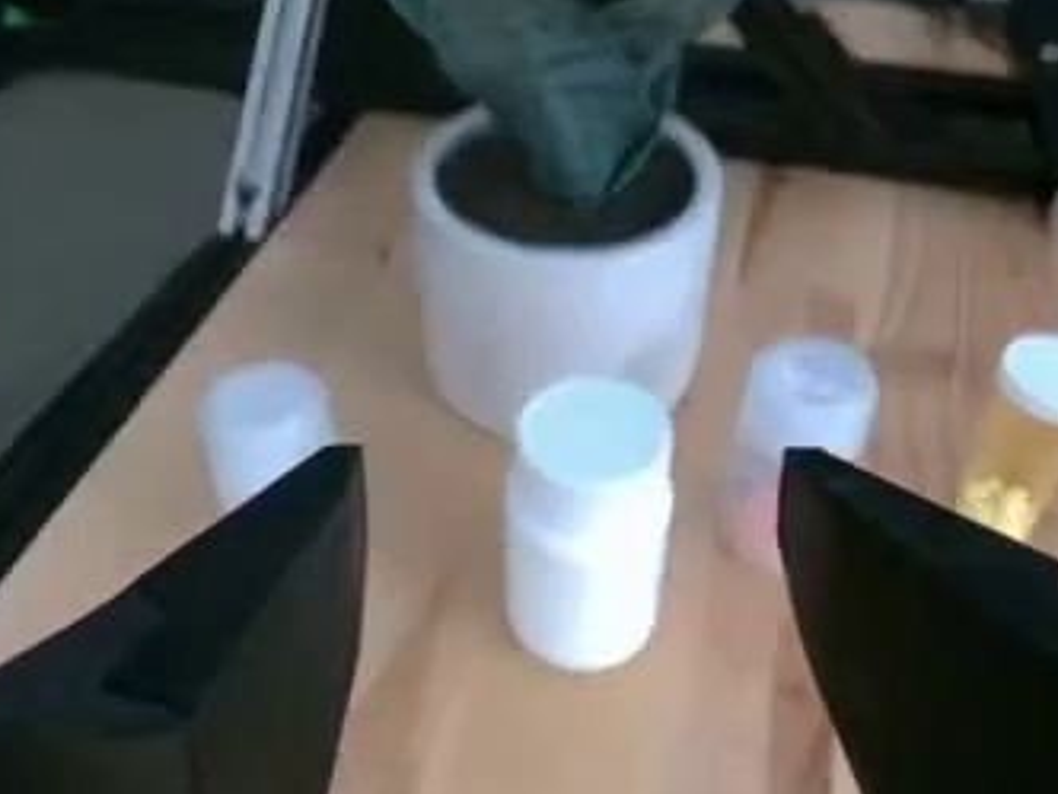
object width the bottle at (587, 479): 37 millimeters.
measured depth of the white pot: 292 millimeters.
